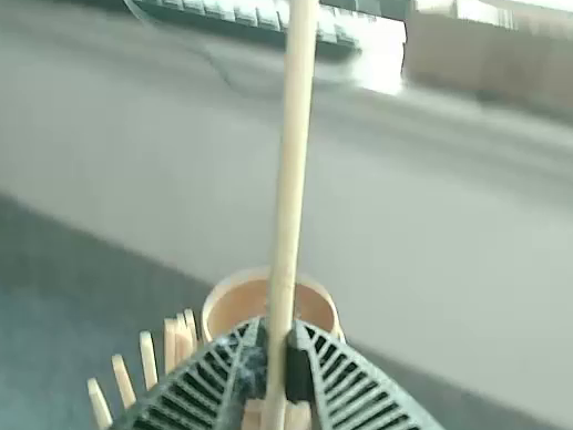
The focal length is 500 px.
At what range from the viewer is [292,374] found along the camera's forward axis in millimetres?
119

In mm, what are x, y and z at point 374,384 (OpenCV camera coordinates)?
(17, 34, 97)

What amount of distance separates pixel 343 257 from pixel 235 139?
16.6 cm

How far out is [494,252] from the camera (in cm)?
44.5

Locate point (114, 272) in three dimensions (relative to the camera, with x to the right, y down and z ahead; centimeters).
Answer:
(-18.7, 6.3, 55.6)

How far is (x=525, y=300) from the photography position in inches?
17.77

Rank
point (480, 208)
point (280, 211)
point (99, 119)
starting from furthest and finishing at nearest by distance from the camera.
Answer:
point (99, 119), point (480, 208), point (280, 211)

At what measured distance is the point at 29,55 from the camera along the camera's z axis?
60.2 centimetres

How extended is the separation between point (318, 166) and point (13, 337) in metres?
0.32

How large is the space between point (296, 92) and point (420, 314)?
1.449 feet

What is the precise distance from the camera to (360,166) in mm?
468

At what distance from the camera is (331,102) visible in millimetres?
450

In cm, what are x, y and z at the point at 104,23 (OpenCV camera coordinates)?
(-18.5, -19.5, 53.1)

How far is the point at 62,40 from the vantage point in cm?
56.8

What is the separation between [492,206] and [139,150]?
0.39 meters

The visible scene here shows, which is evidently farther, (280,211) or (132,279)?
(132,279)

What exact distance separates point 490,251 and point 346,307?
173mm

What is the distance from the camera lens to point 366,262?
0.51 metres

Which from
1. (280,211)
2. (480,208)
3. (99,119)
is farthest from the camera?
(99,119)

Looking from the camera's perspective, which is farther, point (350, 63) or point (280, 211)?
point (350, 63)

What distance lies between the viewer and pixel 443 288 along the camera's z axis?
48.5 centimetres

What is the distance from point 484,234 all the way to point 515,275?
0.160 ft

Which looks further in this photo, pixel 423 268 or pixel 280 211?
pixel 423 268
